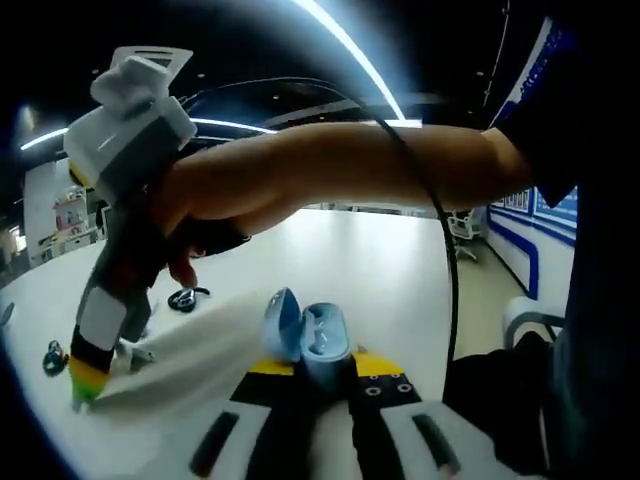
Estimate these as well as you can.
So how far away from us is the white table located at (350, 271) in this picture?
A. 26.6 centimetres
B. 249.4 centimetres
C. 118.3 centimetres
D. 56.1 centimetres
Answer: A.
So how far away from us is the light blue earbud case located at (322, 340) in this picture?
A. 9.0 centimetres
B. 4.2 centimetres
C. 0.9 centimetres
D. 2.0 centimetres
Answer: A.
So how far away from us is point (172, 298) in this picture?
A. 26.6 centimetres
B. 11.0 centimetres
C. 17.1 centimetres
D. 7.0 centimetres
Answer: C.
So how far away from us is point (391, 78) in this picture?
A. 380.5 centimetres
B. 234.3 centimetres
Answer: B.
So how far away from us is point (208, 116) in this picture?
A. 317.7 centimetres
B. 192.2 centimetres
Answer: A.
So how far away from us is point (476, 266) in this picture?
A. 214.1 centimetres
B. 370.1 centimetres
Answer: A.
